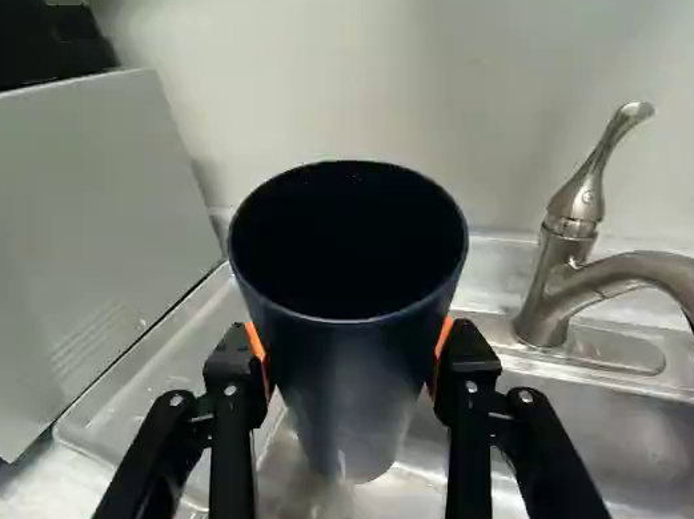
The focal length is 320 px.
how far away is pixel (308, 41) from pixel (498, 338)
Give it in meters. Tell me briefly.

Somewhere around 0.433 m.

Distance of pixel (484, 261) from the lens? Give it in meters. Tell me briefly.

About 0.448 m from the camera.

I'd like the distance from the camera to pixel (53, 450). Give it in meters. Tell me briefly.

About 0.338 m.

